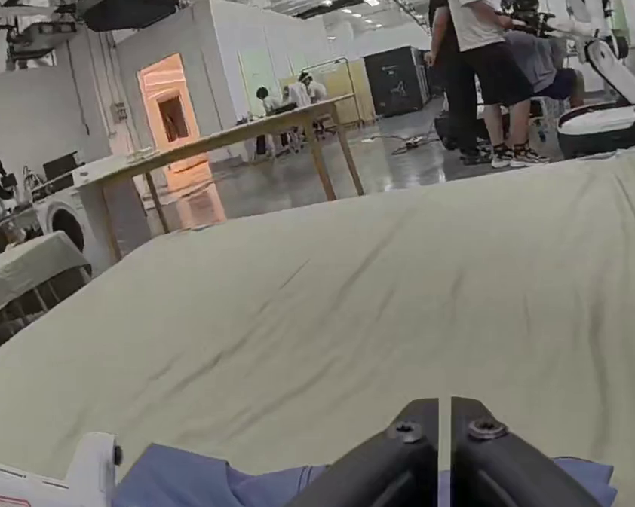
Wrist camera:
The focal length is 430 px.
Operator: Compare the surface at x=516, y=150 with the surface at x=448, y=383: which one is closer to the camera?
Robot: surface at x=448, y=383
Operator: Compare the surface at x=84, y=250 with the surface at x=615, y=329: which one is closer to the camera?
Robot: surface at x=615, y=329
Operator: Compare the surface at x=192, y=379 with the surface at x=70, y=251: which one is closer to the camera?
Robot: surface at x=192, y=379
